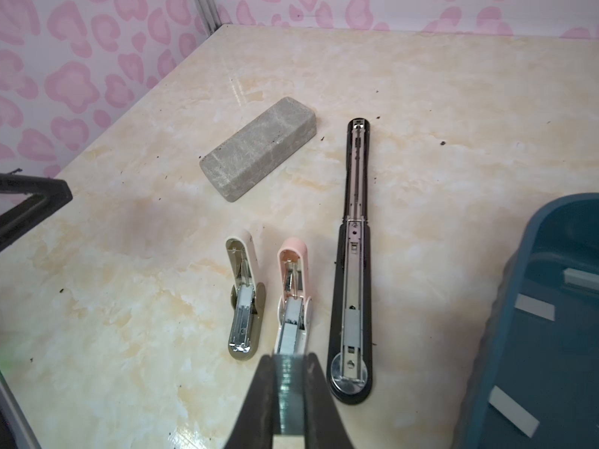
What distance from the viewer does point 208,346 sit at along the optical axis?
0.793 feet

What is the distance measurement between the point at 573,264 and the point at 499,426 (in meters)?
0.140

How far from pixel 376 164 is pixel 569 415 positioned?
0.249m

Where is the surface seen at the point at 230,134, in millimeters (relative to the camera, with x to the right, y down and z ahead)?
(-112, -135, 400)

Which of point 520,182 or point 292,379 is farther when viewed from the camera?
point 520,182

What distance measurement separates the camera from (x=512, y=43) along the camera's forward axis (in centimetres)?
38.7

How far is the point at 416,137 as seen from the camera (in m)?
0.327

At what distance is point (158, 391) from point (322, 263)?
7.61 inches

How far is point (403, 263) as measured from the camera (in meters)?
0.250

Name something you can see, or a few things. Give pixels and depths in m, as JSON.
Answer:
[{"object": "staple strip", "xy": [289, 400], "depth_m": 0.082}, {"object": "black stapler", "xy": [353, 272], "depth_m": 0.226}]

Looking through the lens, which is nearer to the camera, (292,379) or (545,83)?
(292,379)

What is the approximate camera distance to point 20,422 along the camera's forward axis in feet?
0.766

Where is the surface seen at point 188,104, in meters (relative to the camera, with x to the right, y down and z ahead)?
(-0.213, -0.215, 0.470)

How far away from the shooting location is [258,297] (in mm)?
240

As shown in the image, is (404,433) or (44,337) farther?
(44,337)

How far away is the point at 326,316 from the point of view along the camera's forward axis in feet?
0.780

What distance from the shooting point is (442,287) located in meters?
0.234

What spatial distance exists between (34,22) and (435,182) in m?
0.688
